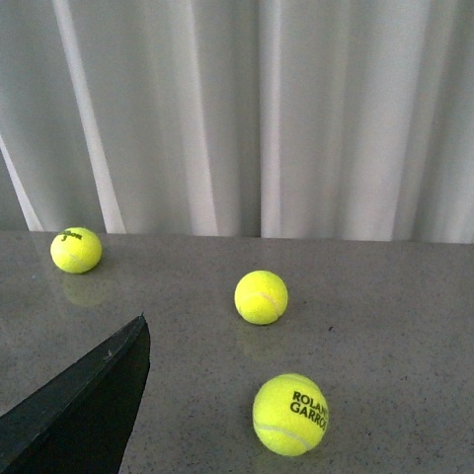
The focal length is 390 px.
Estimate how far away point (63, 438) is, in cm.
6.6
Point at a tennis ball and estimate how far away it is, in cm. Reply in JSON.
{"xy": [290, 414], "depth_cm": 32.4}
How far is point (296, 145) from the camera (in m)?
0.621
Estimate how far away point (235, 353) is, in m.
0.464
